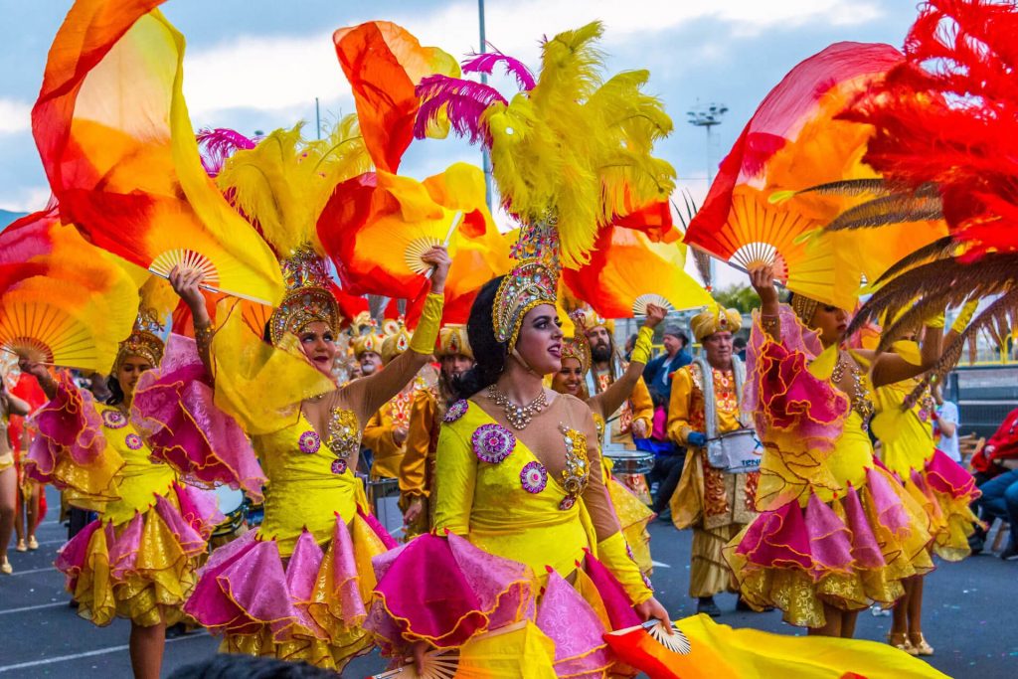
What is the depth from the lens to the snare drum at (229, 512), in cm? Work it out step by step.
Edges: (226, 485), (224, 534)
Physical size parallel to the image plane ~ 31.7 cm
Size in pixels = sqrt((226 - 224)**2 + (534 - 485)**2) = 49 px
Focal length ~ 1150 px
Depth = focal length * physical size / size in pixels = 1150 * 31.7 / 49 = 744.0 cm
